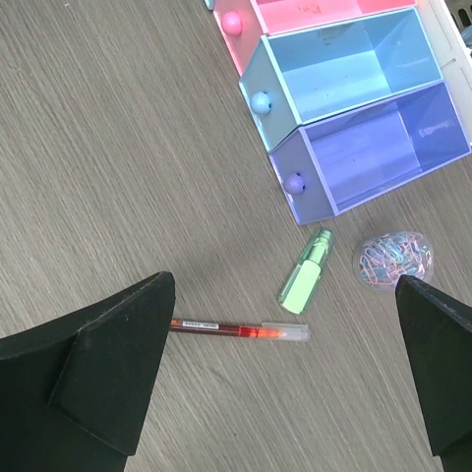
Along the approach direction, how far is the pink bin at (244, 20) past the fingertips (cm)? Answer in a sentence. Along where the gripper points, the separation between its tips and the pink bin at (244, 20) is 25.5 centimeters.
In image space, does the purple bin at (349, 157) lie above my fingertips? Yes.
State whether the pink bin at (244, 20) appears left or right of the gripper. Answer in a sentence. In this image, the pink bin at (244, 20) sits on the gripper's left.
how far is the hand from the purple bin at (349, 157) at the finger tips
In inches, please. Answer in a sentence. The gap from the gripper tips to the purple bin at (349, 157) is around 10.6 inches.
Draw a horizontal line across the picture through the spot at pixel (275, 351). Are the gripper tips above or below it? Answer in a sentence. The gripper tips appear above the spot at pixel (275, 351) in the picture.
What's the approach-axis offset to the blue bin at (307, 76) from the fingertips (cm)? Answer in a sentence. Along the gripper's pointing direction, the blue bin at (307, 76) lies ahead of the fingertips by 28.9 centimeters.
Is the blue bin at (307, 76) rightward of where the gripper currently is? Yes
